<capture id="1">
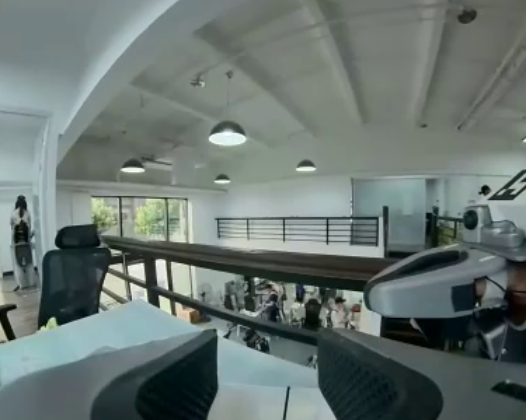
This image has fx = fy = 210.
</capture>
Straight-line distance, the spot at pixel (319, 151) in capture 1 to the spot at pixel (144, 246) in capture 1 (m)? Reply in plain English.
Roughly 6.09 m in a straight line.
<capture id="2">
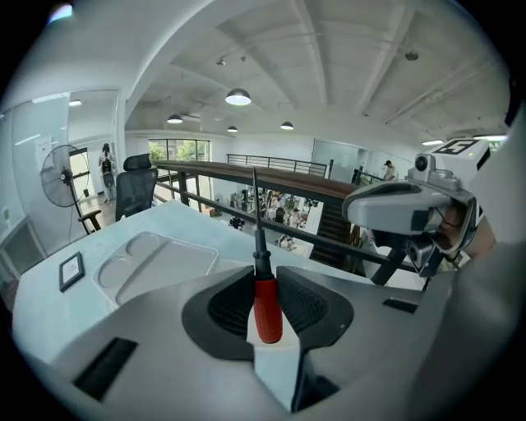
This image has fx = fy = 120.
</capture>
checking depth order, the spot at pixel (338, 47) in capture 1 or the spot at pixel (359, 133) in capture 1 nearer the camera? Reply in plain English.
The spot at pixel (338, 47) in capture 1 is closer to the camera.
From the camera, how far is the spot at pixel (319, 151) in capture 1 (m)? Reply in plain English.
Estimated at 6.25 m.
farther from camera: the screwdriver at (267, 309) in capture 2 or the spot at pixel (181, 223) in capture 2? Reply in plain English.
Probably the spot at pixel (181, 223) in capture 2.
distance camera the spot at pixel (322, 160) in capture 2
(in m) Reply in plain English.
It's roughly 5.87 m from the lens.
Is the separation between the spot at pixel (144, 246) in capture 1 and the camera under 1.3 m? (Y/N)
Y
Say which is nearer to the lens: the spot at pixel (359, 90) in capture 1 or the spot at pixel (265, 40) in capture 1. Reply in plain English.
Should be the spot at pixel (265, 40) in capture 1.
